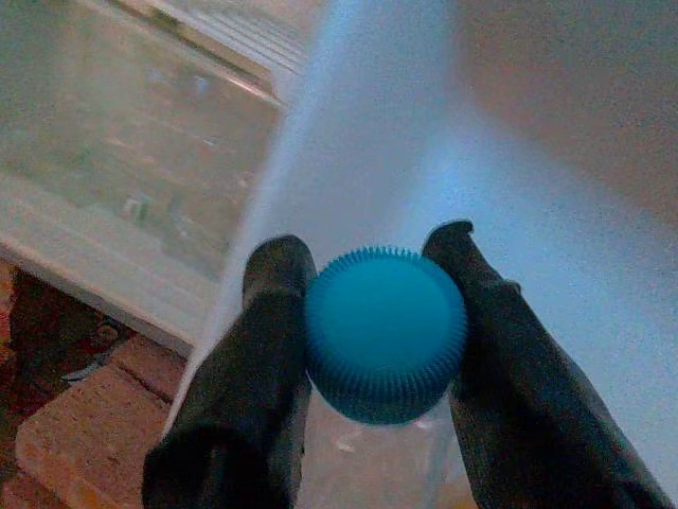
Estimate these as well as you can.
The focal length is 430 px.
Q: width of the blue cap (cm)? Round it.
A: roughly 3 cm
Q: From this vantage point, how far off is the blue cap (cm)? Round it.
A: Depth: 7 cm.
